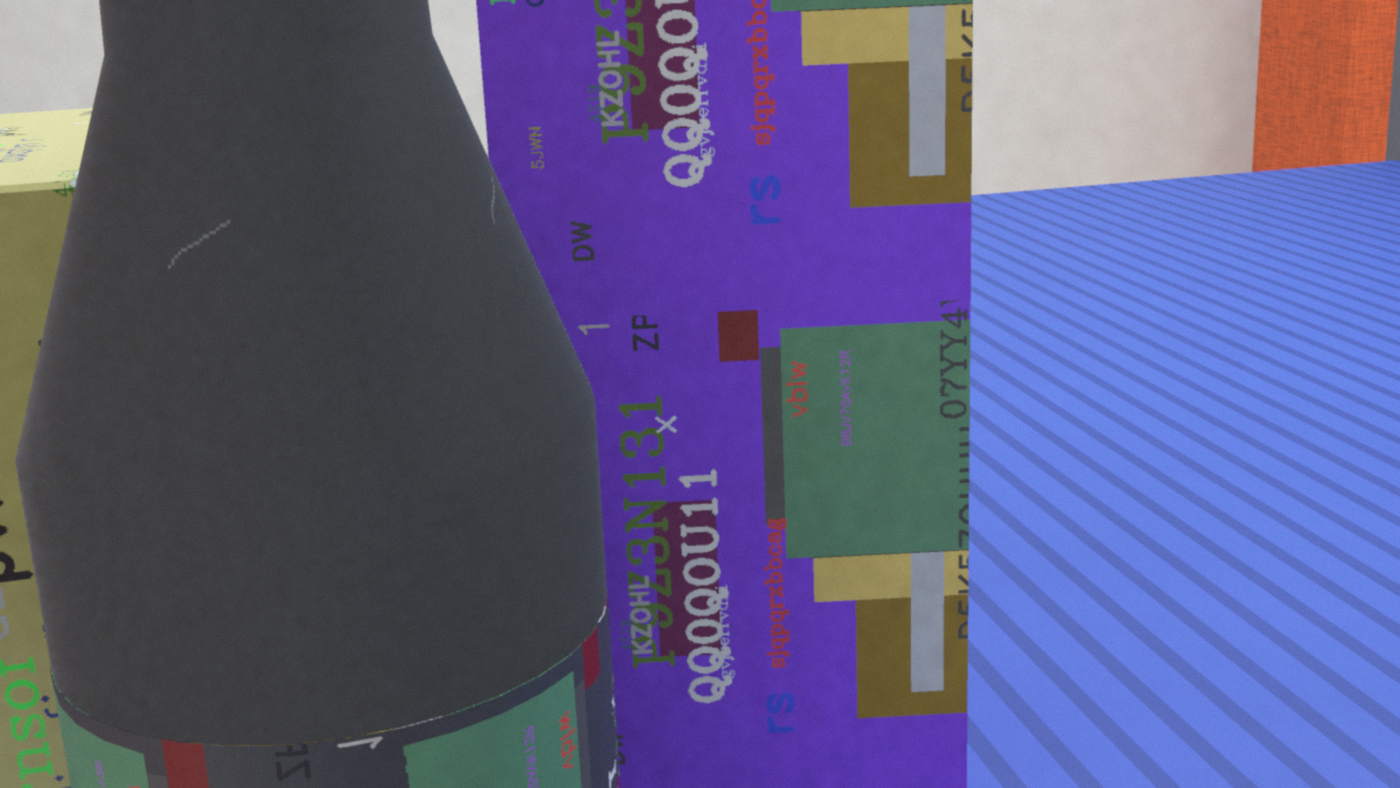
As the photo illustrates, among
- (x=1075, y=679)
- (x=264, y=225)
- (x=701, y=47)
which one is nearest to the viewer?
(x=264, y=225)

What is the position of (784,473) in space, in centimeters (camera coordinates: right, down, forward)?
(1.2, 1.1, 21.8)

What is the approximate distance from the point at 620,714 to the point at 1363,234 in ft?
2.590

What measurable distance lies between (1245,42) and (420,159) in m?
2.865

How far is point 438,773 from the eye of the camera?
15.4 cm

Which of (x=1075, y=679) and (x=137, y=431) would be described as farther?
(x=1075, y=679)

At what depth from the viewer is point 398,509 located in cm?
14.5

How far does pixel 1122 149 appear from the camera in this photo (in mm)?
2795

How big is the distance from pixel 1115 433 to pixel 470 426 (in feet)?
1.533

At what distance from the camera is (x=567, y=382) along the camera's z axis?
0.536ft

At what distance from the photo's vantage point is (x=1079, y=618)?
434 mm

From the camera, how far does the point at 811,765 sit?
23.1 centimetres

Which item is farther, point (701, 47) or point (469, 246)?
point (701, 47)

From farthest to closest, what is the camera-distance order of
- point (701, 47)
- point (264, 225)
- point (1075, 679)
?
point (1075, 679) > point (701, 47) > point (264, 225)

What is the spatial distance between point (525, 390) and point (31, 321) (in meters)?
0.075

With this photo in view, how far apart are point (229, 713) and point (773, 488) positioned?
0.298ft

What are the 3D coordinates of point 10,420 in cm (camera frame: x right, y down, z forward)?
(-8.5, 0.3, 19.6)

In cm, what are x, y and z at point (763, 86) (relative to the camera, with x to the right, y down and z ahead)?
(0.8, -3.9, 20.3)

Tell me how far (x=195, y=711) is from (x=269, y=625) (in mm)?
12

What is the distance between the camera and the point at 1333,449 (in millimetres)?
556

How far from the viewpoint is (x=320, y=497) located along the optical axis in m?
0.143

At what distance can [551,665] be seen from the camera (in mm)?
161
